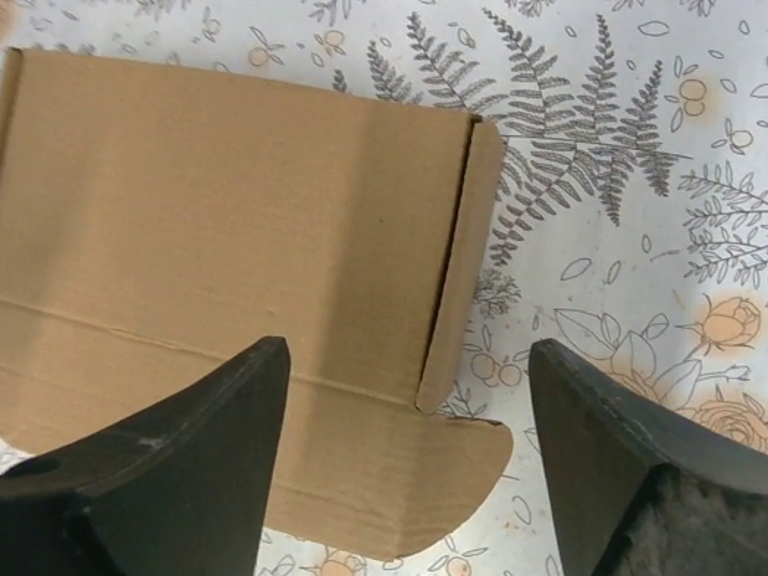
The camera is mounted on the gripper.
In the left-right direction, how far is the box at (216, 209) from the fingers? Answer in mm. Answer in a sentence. Taken left-right from the claw, the box at (216, 209) is located 64 millimeters left.
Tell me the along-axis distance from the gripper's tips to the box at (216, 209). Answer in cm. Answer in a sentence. Along the gripper's pointing direction, the box at (216, 209) lies ahead of the fingertips by 7.0 centimeters.
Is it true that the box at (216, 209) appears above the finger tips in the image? Yes.
